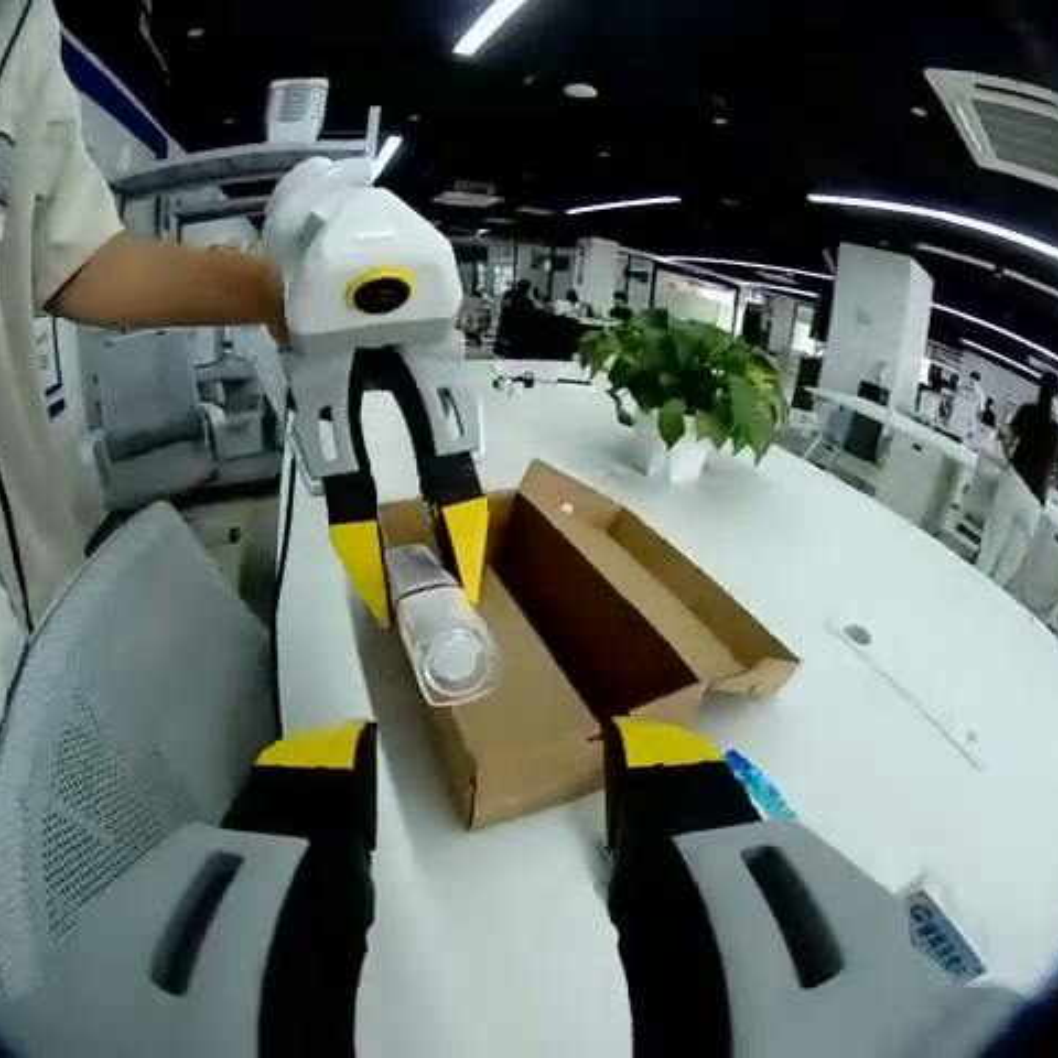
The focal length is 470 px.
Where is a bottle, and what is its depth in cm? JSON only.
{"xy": [450, 649], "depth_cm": 14.2}
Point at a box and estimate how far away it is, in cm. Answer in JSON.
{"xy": [607, 622], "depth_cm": 34.8}
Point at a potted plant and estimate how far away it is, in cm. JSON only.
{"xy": [695, 386], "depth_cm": 65.5}
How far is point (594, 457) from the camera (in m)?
0.853
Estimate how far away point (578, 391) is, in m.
1.387
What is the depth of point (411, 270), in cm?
15.2
